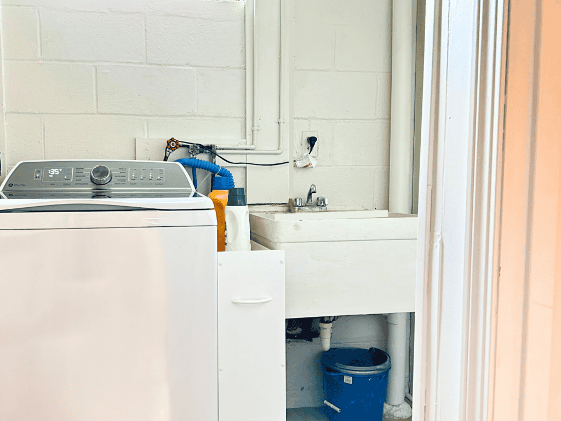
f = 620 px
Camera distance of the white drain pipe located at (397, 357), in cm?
257.3 cm.
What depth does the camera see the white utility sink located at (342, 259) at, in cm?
212.0 cm.
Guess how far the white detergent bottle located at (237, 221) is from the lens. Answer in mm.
2054 mm.
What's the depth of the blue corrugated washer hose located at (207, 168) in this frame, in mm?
2404 mm.
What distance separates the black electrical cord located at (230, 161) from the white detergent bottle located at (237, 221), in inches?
20.6 in.
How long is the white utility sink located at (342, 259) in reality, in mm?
574 mm.
